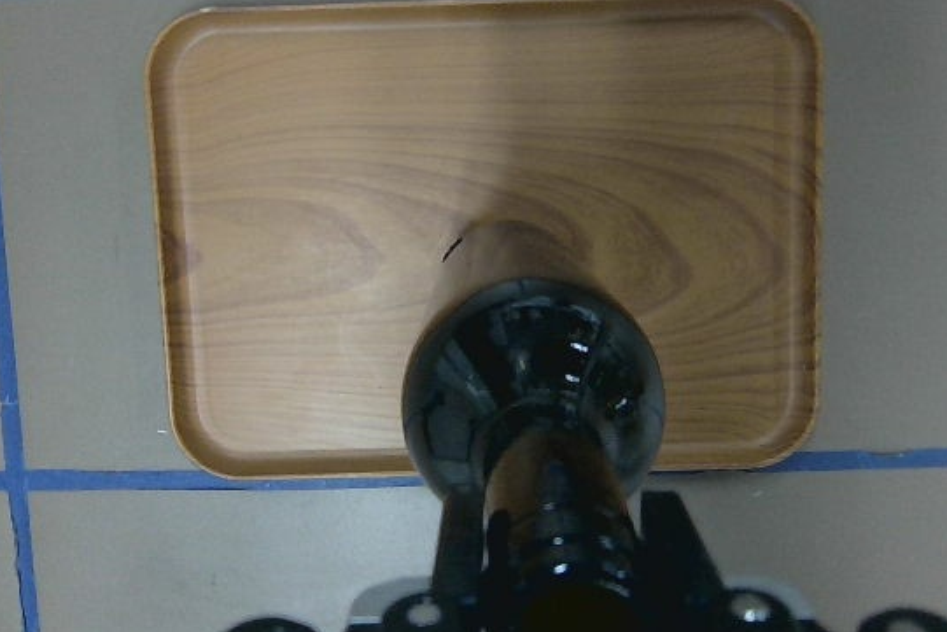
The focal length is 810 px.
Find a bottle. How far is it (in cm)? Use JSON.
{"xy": [529, 389], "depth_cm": 19.6}
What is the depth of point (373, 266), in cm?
38.7
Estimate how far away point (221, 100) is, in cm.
38.0
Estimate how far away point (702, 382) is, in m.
0.393
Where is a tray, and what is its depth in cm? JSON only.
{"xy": [459, 161], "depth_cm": 38.2}
